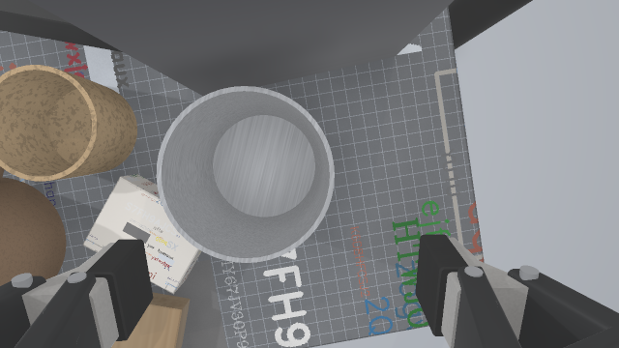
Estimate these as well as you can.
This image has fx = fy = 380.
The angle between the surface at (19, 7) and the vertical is 90 deg.
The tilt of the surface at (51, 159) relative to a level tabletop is 88 deg.
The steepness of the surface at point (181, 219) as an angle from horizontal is 89 deg.
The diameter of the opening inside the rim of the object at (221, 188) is 7.3 centimeters.
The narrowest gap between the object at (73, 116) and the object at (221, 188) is 4.7 centimeters.
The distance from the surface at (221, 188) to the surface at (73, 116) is 10.8 centimeters.
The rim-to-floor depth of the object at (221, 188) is 8.8 centimeters.
